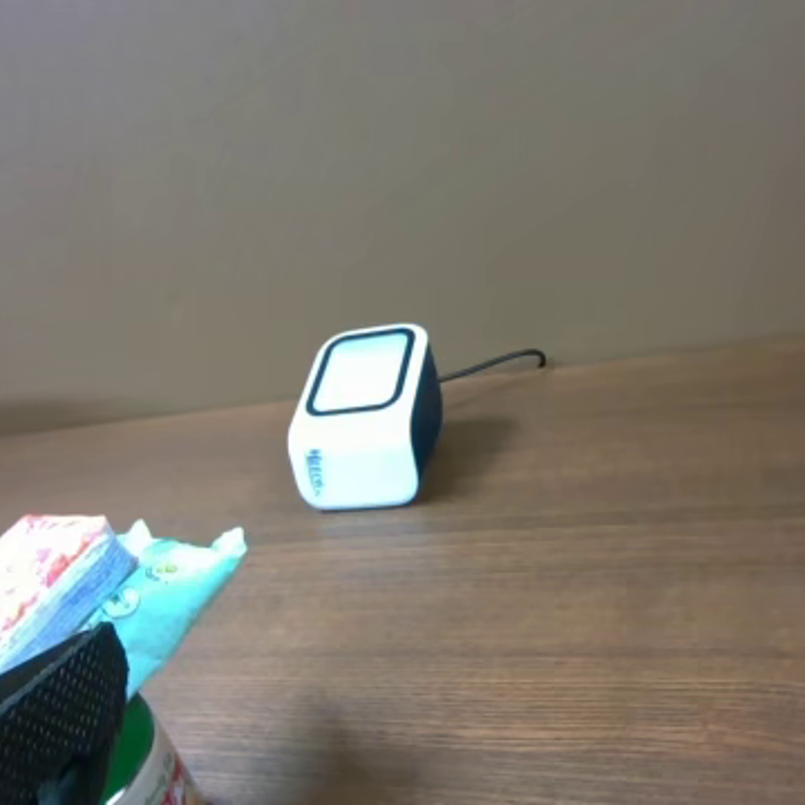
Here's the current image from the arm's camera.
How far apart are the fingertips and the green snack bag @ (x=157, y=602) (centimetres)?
20 cm
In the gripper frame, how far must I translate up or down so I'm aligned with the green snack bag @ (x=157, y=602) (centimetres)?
10 cm down
